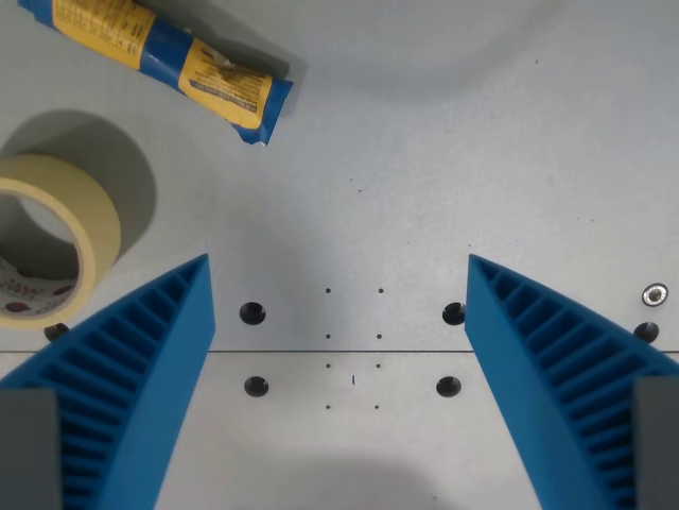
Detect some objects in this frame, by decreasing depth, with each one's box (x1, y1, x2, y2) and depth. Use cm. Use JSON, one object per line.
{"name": "small metal washer", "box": [642, 283, 668, 307], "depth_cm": 43.9}
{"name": "beige masking tape roll", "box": [0, 155, 121, 329], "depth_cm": 37.1}
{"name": "blue and yellow tube", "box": [18, 0, 293, 143], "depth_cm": 33.4}

